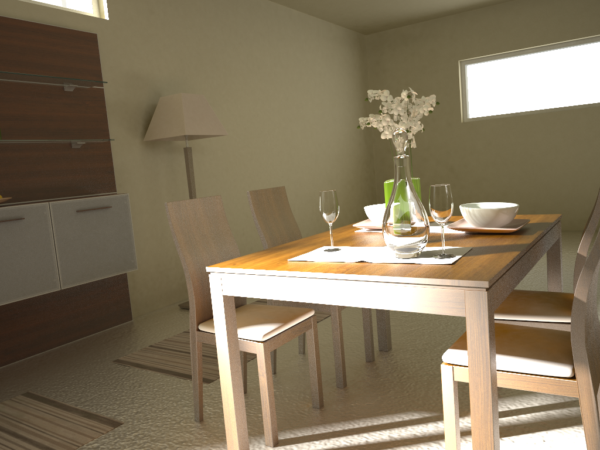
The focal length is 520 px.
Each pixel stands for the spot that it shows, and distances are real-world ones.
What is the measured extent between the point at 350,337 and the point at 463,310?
2.03m

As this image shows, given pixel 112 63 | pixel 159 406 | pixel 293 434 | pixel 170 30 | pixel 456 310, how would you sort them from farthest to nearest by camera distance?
pixel 170 30 → pixel 112 63 → pixel 159 406 → pixel 293 434 → pixel 456 310

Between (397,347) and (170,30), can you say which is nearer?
(397,347)

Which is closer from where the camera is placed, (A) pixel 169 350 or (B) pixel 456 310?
(B) pixel 456 310

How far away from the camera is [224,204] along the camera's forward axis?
5.19 m

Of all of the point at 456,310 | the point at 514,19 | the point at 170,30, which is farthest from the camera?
the point at 514,19

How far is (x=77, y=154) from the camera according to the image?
3821 millimetres

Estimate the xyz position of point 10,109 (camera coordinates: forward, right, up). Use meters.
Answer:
(3.42, -1.90, 0.76)

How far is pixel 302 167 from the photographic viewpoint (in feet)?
20.9

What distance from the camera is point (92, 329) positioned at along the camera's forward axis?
3.91 m

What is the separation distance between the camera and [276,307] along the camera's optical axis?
2.42 meters

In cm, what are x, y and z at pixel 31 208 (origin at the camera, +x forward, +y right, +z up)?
(318, -164, 10)

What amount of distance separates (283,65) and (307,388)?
434 cm

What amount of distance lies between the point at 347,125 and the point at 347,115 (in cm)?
14

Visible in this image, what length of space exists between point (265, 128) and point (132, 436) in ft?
13.2

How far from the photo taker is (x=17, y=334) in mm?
3446

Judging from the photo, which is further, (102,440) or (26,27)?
(26,27)

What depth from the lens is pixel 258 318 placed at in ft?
7.41

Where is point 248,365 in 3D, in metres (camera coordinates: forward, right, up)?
(3.03, -0.30, -0.82)

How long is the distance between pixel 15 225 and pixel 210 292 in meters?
1.51

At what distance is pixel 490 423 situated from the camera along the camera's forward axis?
4.59 ft

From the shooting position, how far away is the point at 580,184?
654 centimetres

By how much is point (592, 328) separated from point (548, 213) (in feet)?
18.7
